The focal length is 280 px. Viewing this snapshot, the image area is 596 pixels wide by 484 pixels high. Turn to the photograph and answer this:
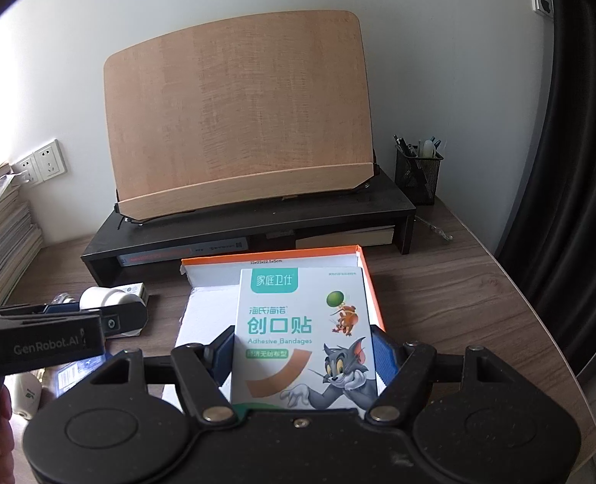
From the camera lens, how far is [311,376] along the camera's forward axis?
0.109 metres

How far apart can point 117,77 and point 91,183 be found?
0.895 feet

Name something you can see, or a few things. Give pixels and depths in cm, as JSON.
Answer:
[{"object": "adhesive bandage carton", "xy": [304, 331], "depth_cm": 12.2}, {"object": "brown wood-grain table", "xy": [453, 285], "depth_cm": 33.5}]

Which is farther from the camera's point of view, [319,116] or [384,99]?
[384,99]

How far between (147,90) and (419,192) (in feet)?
1.596

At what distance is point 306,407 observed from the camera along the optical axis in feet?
0.330

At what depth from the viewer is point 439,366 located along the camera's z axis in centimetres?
8.1

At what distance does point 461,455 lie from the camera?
36mm

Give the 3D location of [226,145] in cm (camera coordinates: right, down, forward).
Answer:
(-9.7, -13.2, 36.8)

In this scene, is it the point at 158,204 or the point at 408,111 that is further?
the point at 408,111

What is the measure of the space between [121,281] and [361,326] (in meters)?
0.423

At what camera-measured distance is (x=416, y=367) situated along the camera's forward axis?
7.3 centimetres

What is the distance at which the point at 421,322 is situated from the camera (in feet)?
0.968

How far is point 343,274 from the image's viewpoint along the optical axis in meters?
0.141

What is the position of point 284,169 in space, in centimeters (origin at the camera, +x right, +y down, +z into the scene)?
(-1.9, -9.9, 38.5)

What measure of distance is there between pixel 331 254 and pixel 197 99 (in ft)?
0.910

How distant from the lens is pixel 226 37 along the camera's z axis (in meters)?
0.312

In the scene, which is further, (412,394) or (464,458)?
(412,394)
